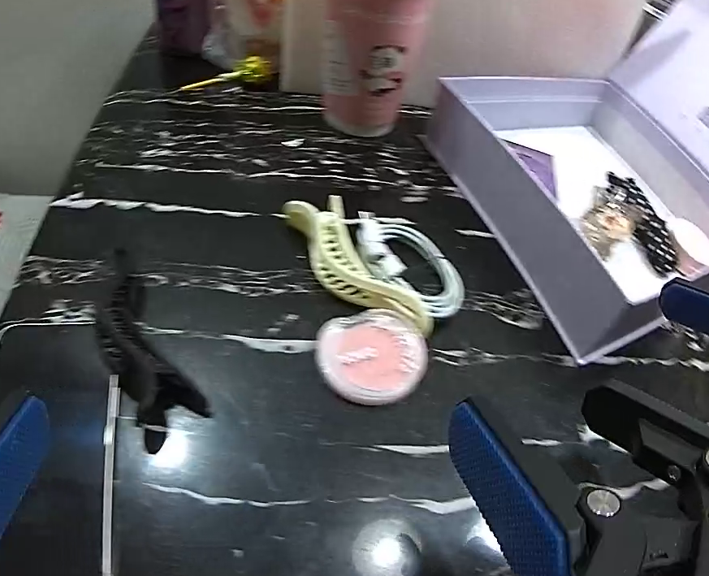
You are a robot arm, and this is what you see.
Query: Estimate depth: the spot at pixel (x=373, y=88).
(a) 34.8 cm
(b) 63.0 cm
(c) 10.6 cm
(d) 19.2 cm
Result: a
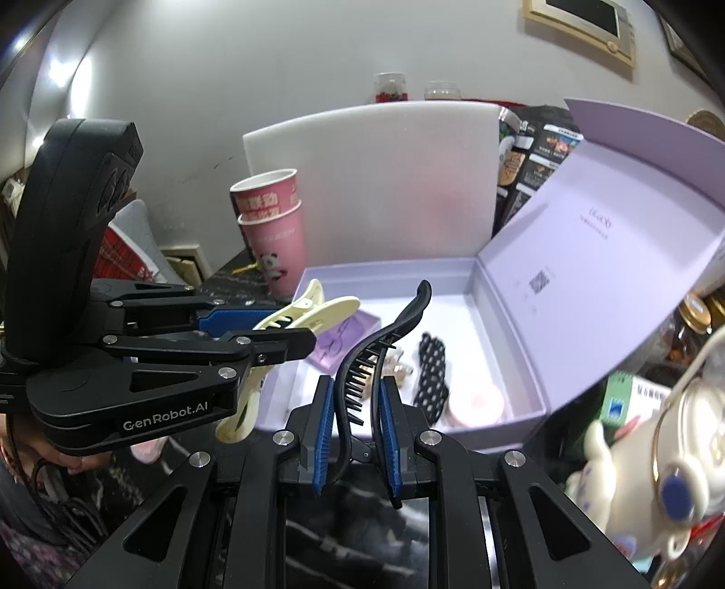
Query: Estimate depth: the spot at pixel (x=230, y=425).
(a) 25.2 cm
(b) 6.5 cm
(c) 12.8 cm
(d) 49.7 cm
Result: c
